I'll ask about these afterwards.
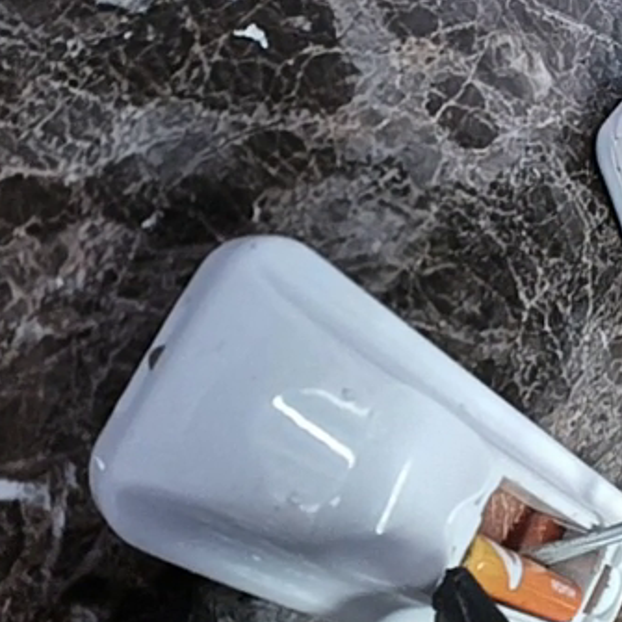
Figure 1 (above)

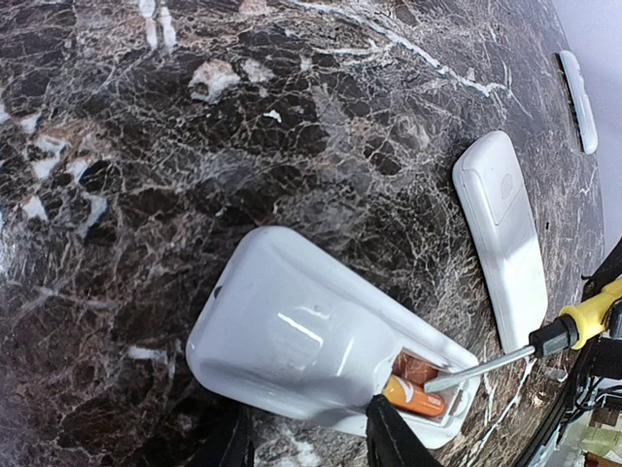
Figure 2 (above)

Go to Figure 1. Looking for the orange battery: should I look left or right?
Right.
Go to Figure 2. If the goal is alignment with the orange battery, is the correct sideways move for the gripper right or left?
Right.
